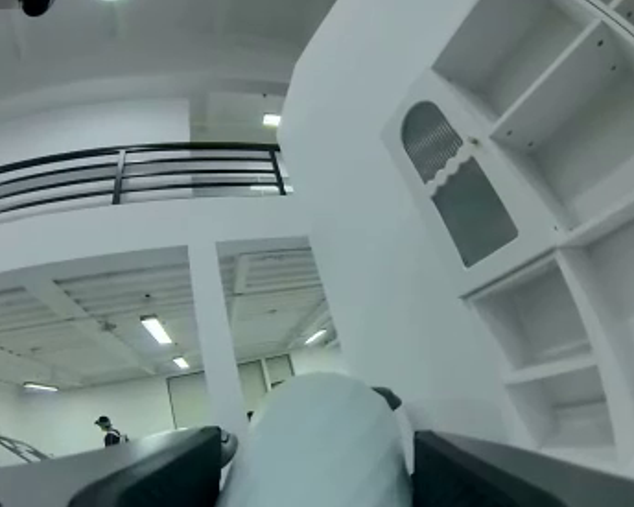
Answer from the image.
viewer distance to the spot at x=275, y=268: 287 centimeters
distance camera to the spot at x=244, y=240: 213 centimeters
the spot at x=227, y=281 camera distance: 283 centimeters
